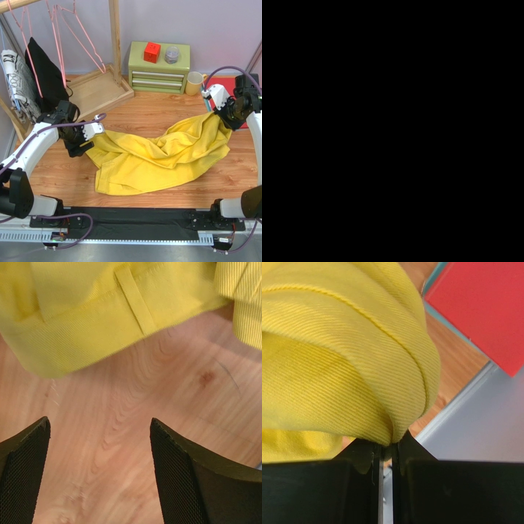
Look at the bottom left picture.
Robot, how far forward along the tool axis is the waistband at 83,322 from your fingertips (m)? 0.08
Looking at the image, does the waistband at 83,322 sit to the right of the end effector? No.
